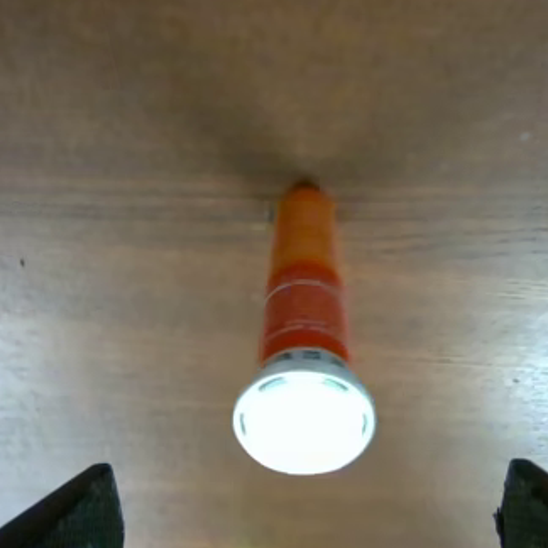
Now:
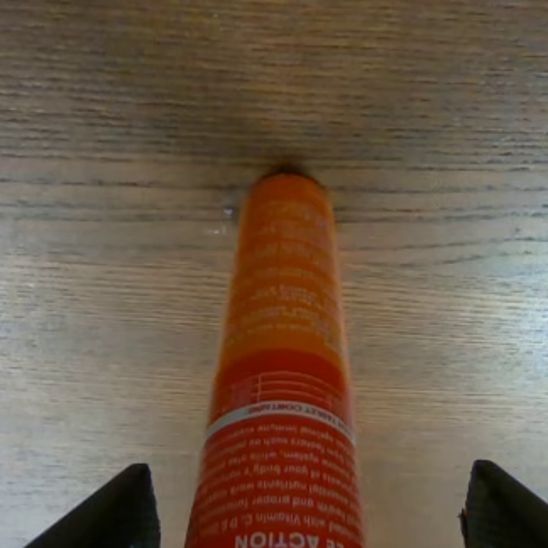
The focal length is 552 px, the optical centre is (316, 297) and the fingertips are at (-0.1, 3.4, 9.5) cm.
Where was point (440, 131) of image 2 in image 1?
[403, 160]
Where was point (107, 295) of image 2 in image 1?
[180, 275]
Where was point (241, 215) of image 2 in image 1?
[276, 214]
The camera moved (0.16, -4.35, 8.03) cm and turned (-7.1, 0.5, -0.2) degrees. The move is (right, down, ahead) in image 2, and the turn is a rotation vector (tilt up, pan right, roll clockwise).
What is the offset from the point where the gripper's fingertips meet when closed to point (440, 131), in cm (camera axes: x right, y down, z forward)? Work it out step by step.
Same point in image 1: (403, 160)
Lens distortion: small
Corrected for the turn = (403, 160) rotated by (7.1, -0.5, 0.2) degrees = (402, 85)
Parallax in y = 85 − 131 = -46 px
Pixels from centre = 85 − 297 = -212 px
Depth = (focal length × move down − pixels from centre × move ahead) / parallax = (552 × (-4.35) − (-212) × 8.03) / (-46) = (-2401.2 − (-1702.36)) / (-46) = -698.84 / (-46) = 15.2 cm
Right of the camera = (x − centre x) × depth / focal length = (440 − 316) × 15.2 / 552 = 3.4 cm
Down from the camera = (y − centre y) × depth / focal length = (131 − 297) × 15.2 / 552 = -4.6 cm
Offset = (right, down, depth) − fingertips = (3.4, -4.6, 15.2) − (-0.1, 3.4, 9.5) = (3.5, -8.0, 5.7) cm
Would the fingertips close on that exact spot? no
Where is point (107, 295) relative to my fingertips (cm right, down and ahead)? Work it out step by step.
Same point in image 1: (180, 275)
Lens distortion: small
Corrected for the turn = (180, 275) rotated by (7.1, -0.5, 0.2) degrees = (173, 205)
Parallax in y = 205 − 295 = -90 px
Pixels from centre = 205 − 297 = -92 px
Depth = (focal length × move down − pixels from centre × move ahead) / parallax = (552 × (-4.35) − (-92) × 8.03) / (-90) = (-2401.2 − (-738.76)) / (-90) = -1662.44 / (-90) = 18.5 cm
Right of the camera = (x − centre x) × depth / focal length = (107 − 316) × 18.5 / 552 = -7.0 cm
Down from the camera = (y − centre y) × depth / focal length = (295 − 297) × 18.5 / 552 = -0.1 cm
Offset = (right, down, depth) − fingertips = (-7.0, -0.1, 18.5) − (-0.1, 3.4, 9.5) = (-6.9, -3.5, 9.0) cm
Would the fingertips close on that exact spot? no
